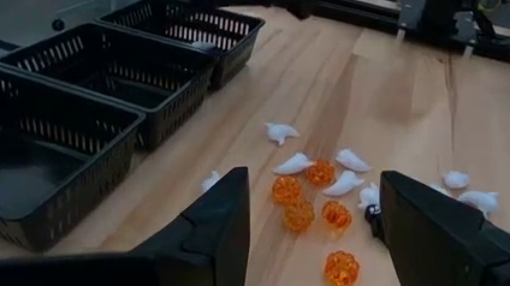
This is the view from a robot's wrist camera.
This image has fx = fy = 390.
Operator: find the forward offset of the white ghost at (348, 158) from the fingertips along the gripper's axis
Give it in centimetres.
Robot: Approx. 22.1 cm.
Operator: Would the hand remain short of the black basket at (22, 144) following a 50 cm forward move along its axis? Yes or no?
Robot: No.
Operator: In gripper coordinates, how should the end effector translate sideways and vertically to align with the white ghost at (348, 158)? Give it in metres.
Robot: Right: 0.033 m, down: 0.092 m.
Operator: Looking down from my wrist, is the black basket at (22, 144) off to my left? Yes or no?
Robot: Yes.
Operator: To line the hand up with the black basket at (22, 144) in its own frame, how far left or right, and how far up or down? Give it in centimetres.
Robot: Left: 23.5 cm, down: 6.7 cm.
